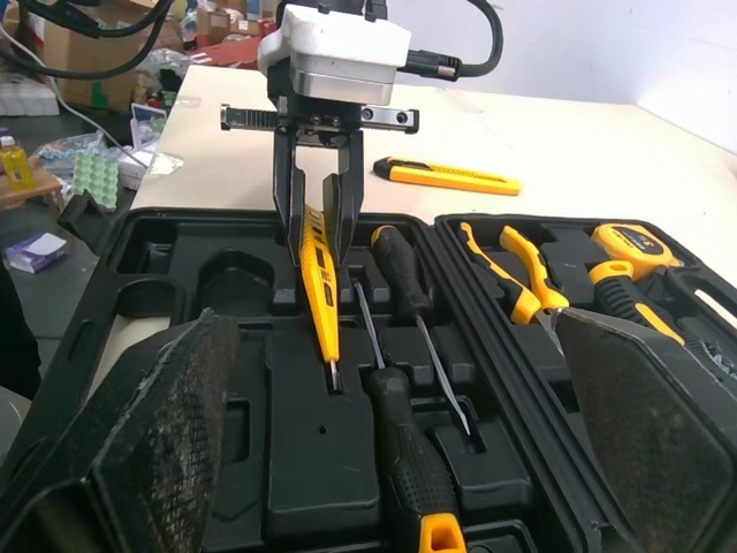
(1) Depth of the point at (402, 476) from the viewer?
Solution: 16.3 centimetres.
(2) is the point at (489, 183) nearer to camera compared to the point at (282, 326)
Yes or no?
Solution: No.
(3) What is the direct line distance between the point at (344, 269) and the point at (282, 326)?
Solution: 5.3 centimetres.
